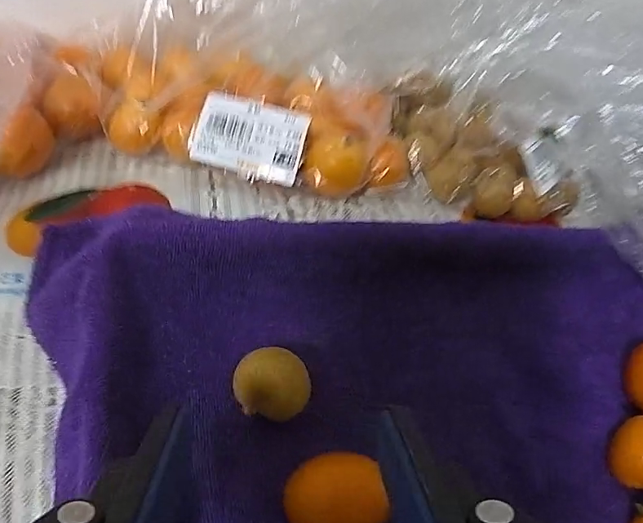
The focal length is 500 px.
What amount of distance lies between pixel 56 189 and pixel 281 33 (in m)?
0.148

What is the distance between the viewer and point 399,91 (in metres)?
0.287

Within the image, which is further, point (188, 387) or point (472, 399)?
point (472, 399)

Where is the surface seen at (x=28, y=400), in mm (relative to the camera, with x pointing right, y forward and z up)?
(-114, 168, -53)

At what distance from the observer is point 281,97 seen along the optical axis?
25.9 cm

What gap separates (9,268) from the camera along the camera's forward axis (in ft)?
0.655

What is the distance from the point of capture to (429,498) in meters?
0.080

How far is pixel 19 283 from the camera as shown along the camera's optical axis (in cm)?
19.7

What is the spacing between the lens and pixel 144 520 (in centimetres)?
7.2

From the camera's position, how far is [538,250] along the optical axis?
0.243 m

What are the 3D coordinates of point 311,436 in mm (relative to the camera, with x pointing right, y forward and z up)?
(-3, 183, -66)

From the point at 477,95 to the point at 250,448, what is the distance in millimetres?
227

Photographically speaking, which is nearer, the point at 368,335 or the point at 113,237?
the point at 113,237

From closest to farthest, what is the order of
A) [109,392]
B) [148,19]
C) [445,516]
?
1. [445,516]
2. [109,392]
3. [148,19]

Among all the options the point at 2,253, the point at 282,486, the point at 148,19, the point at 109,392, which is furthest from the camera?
the point at 148,19

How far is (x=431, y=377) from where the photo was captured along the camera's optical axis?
21.0 cm

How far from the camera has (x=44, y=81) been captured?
239 mm

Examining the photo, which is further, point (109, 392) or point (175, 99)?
point (175, 99)

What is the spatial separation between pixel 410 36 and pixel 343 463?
23.9 cm

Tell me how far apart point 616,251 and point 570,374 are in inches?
3.18

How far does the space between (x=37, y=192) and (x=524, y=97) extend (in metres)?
0.274

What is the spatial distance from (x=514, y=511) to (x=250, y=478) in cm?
11.5

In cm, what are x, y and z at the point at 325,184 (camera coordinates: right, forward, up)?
(0.2, 25.6, 3.9)
